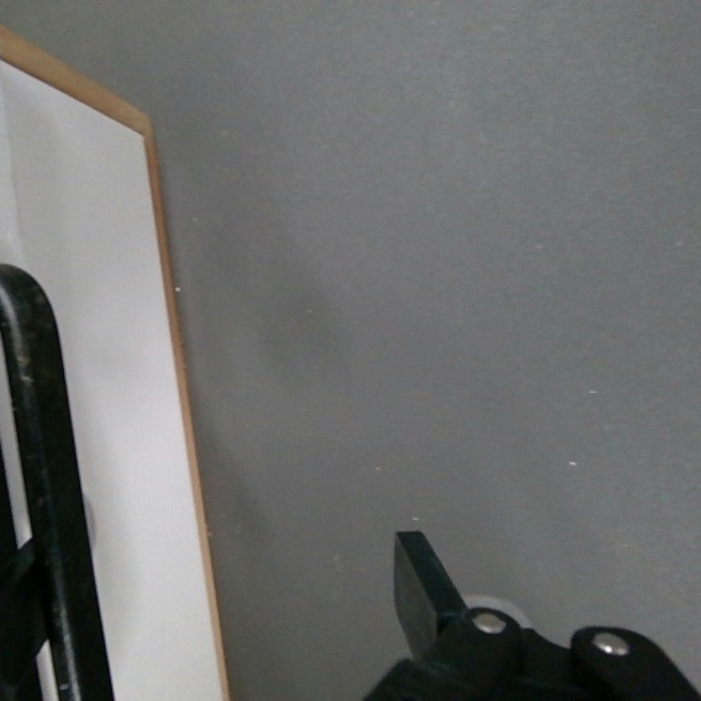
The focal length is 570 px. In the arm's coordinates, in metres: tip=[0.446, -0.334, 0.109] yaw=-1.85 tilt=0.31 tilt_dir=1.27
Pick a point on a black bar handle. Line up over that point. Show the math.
Black bar handle: at (37, 438)
Going straight down, the gripper lands at: (321, 463)
Error right in the picture ≈ -0.024 m
Error up in the picture ≈ 0.049 m
Picture right, in the arm's axes = (cos(yaw), sin(yaw)) = (cos(-1.85), sin(-1.85)) = (-0.276, -0.961)
Picture up, in the arm's axes = (-sin(yaw), cos(yaw)) = (0.961, -0.276)
Move = error right × picture right + error up × picture up = -0.024 × (-0.276, -0.961) + 0.049 × (0.961, -0.276) = (0.054, 0.010) m
Goal = tip + move = (0.446, -0.334) + (0.054, 0.010) = (0.500, -0.324) m
Distance to move = √(0.054² + 0.010²) = 0.055 m
Already lined up (within 0.02 m)? 0.055 ≥ 0.02, so no
